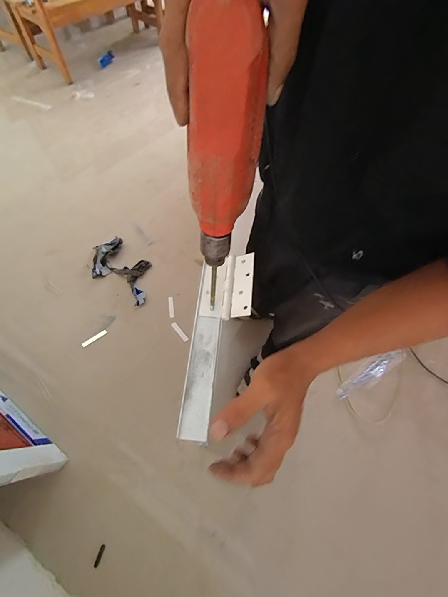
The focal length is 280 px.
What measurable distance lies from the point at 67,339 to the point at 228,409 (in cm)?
116.3

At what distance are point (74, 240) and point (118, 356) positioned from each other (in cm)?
66.6

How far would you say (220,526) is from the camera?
91.2 cm

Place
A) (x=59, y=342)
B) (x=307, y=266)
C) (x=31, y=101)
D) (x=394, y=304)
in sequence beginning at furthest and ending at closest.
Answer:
1. (x=31, y=101)
2. (x=59, y=342)
3. (x=307, y=266)
4. (x=394, y=304)

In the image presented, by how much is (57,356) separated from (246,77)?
4.126ft

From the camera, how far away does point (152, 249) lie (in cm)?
140.1

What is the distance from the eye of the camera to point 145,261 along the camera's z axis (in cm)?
136.6

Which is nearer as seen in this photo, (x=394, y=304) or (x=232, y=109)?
(x=232, y=109)

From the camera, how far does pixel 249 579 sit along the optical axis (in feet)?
2.96

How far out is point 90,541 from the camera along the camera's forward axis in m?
0.88

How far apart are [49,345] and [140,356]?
14.96 inches

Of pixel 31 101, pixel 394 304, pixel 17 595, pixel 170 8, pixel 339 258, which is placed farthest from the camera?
pixel 31 101

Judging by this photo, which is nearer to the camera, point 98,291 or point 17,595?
point 17,595

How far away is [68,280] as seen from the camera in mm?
1299

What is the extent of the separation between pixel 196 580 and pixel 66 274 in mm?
1279

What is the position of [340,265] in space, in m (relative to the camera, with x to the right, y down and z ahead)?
(0.174, -0.049, 0.413)

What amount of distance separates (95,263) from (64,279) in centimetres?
15.5

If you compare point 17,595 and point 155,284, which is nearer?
point 17,595

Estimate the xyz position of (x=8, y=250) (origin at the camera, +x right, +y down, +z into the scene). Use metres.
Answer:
(-1.047, -0.232, 1.349)

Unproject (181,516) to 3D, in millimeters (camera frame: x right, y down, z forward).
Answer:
(-146, 744, 948)

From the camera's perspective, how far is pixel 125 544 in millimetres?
889

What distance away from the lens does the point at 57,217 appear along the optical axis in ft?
4.83

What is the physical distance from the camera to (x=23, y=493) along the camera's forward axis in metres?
0.90
